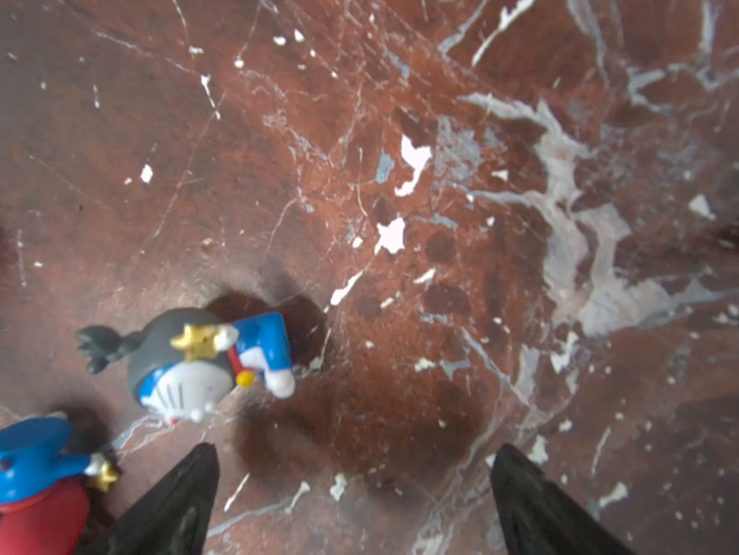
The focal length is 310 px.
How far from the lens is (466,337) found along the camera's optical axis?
0.341 feet

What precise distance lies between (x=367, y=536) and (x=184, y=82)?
0.508 feet

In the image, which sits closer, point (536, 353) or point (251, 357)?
point (251, 357)

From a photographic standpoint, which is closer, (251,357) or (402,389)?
(251,357)

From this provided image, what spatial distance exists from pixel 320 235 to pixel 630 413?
0.11 meters

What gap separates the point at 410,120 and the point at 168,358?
0.309ft

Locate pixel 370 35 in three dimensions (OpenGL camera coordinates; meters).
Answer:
(0.000, 0.071, -0.098)

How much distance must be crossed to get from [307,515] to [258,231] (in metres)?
0.09

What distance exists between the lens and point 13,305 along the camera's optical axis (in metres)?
0.10

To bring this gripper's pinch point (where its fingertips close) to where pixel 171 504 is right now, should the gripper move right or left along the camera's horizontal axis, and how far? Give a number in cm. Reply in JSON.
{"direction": "left", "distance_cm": 3.8}

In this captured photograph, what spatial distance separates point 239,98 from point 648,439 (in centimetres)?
16.8

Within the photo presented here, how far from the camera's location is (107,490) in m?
0.10

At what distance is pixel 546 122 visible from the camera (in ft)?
0.33

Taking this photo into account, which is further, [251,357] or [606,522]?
[606,522]

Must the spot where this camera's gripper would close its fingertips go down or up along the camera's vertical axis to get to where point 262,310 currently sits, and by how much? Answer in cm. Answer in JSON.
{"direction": "up", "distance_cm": 4.1}

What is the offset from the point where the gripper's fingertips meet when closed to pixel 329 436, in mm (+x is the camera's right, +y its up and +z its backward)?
(-7, 0, -11)

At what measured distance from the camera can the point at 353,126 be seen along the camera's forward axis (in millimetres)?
100

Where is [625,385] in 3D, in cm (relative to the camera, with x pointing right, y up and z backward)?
(8.2, -3.3, -10.6)

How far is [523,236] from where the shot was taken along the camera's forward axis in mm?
103

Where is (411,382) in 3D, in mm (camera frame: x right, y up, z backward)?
(13, -33, -105)

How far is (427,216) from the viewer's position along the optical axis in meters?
0.10

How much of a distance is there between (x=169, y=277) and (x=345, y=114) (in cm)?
7.7

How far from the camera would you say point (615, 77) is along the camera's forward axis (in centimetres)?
10.0

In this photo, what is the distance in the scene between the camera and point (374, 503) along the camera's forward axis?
107 mm

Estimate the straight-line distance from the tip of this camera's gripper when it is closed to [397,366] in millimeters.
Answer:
30
